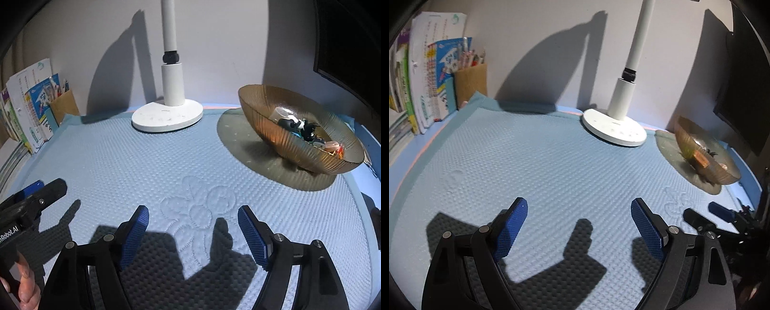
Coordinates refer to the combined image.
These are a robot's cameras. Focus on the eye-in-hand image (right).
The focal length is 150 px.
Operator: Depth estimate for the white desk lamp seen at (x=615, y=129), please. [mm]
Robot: about 297 millimetres
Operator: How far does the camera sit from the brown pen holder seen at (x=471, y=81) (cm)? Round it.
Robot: about 24 centimetres
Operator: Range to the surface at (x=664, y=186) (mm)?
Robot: about 216 millimetres
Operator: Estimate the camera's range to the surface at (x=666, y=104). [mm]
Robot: about 390 millimetres
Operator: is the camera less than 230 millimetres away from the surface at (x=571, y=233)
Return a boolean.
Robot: true
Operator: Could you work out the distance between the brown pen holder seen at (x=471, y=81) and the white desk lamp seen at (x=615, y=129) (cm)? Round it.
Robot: about 36 centimetres
